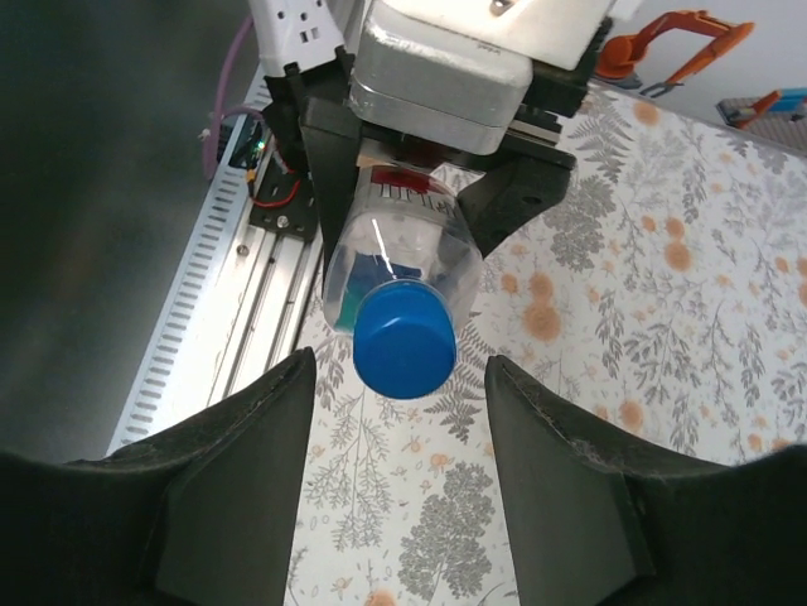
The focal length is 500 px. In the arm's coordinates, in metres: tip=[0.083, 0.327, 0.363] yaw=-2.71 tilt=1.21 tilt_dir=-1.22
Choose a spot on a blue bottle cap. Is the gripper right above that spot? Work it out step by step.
Blue bottle cap: pixel (404, 338)
Going straight down, the gripper lands at: (400, 364)
Offset right in the image ≈ -0.001 m
Offset up in the image ≈ 0.004 m
Image right, in the arm's axes = (cos(yaw), sin(yaw)) = (cos(-2.71), sin(-2.71)) = (-0.908, -0.418)
Image up, in the arm's axes = (-sin(yaw), cos(yaw)) = (0.418, -0.908)
Move = offset right × image right + offset up × image up = -0.001 × (-0.908, -0.418) + 0.004 × (0.418, -0.908) = (0.003, -0.003) m
Goal = tip + move = (0.083, 0.327) + (0.003, -0.003) = (0.086, 0.324) m
Length of the move = √(0.003² + (-0.003)²) = 0.004 m
Lined up (within 0.02 m)? 0.004 < 0.02, so yes
